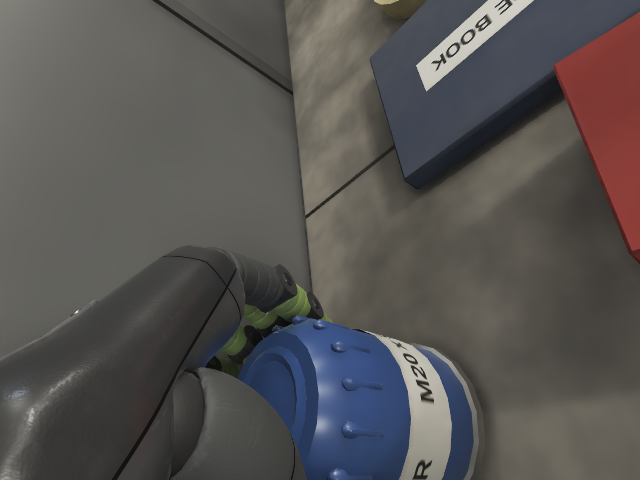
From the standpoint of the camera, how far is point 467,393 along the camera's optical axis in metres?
0.19

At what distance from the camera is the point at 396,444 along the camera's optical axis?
154 mm

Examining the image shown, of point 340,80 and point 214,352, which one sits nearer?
point 214,352

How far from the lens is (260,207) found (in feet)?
1.13

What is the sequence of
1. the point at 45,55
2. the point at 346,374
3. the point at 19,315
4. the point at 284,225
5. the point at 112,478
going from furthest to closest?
1. the point at 284,225
2. the point at 45,55
3. the point at 19,315
4. the point at 346,374
5. the point at 112,478

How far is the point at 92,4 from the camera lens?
0.33m

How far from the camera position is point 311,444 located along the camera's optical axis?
0.14 m

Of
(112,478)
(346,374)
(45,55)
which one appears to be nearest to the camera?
(112,478)

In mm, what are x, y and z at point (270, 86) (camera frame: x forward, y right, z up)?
(456, -53, 164)

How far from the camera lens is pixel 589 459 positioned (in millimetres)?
165

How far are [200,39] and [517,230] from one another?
34.2 centimetres

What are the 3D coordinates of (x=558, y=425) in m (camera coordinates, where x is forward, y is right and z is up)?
(0.176, 0.098, -0.077)

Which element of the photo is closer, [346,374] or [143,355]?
[143,355]

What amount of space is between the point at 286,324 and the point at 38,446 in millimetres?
148

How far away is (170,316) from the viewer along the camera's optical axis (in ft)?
0.33

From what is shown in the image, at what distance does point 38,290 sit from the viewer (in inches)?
7.93

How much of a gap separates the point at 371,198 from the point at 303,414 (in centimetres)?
19.4

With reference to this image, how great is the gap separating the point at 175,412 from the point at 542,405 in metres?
0.16

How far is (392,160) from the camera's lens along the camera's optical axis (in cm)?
31.1

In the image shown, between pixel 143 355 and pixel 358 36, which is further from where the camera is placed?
pixel 358 36

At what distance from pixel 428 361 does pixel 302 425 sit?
7.1 cm

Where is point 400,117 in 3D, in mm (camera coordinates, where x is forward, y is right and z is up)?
(295, 56, 84)

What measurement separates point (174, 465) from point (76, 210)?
191mm
